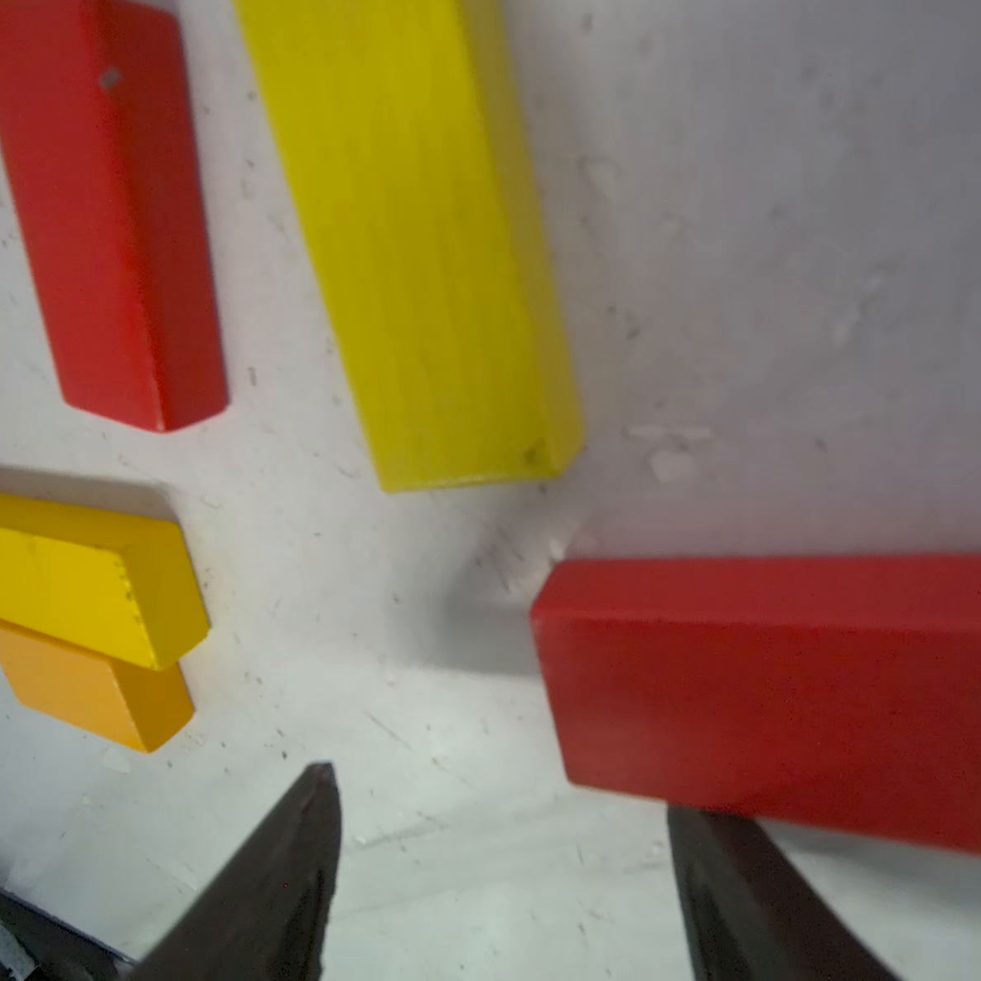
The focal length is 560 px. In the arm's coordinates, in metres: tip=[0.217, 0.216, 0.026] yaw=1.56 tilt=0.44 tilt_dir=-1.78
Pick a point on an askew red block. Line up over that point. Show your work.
Askew red block: at (877, 696)
Spot straight below the gripper: (533, 730)
Error right in the image ≈ 0.046 m
Error up in the image ≈ 0.036 m
Image right, in the arm's axes = (cos(yaw), sin(yaw)) = (cos(1.56), sin(1.56)) = (0.011, 1.000)
Image up, in the arm's axes = (-sin(yaw), cos(yaw)) = (-1.000, 0.011)
Move = error right × image right + error up × image up = 0.046 × (0.011, 1.000) + 0.036 × (-1.000, 0.011) = (-0.035, 0.046) m
Target = tip + move = (0.217, 0.216) + (-0.035, 0.046) = (0.182, 0.262) m
Distance to move = √((-0.035)² + 0.046²) = 0.058 m
Lined up already (within 0.02 m)? 0.058 ≥ 0.02, so no
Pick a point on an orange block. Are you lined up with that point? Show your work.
Orange block: at (125, 703)
Spot straight below the gripper: (533, 730)
Error right in the image ≈ -0.103 m
Error up in the image ≈ -0.020 m, after correcting for the viewing angle (in raw pixels, the point is above the landing spot)
Image right, in the arm's axes = (cos(yaw), sin(yaw)) = (cos(1.56), sin(1.56)) = (0.011, 1.000)
Image up, in the arm's axes = (-sin(yaw), cos(yaw)) = (-1.000, 0.011)
Move = error right × image right + error up × image up = -0.103 × (0.011, 1.000) + (-0.020) × (-1.000, 0.011) = (0.019, -0.103) m
Target = tip + move = (0.217, 0.216) + (0.019, -0.103) = (0.236, 0.113) m
Distance to move = √(0.019² + (-0.103)²) = 0.105 m
Lined up (within 0.02 m)? 0.105 ≥ 0.02, so no
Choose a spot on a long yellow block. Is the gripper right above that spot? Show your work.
Long yellow block: at (87, 575)
Spot straight below the gripper: (533, 730)
Error right in the image ≈ -0.102 m
Error up in the image ≈ 0.015 m
Image right, in the arm's axes = (cos(yaw), sin(yaw)) = (cos(1.56), sin(1.56)) = (0.011, 1.000)
Image up, in the arm's axes = (-sin(yaw), cos(yaw)) = (-1.000, 0.011)
Move = error right × image right + error up × image up = -0.102 × (0.011, 1.000) + 0.015 × (-1.000, 0.011) = (-0.016, -0.102) m
Target = tip + move = (0.217, 0.216) + (-0.016, -0.102) = (0.201, 0.114) m
Distance to move = √((-0.016)² + (-0.102)²) = 0.103 m
Lined up (within 0.02 m)? 0.103 ≥ 0.02, so no
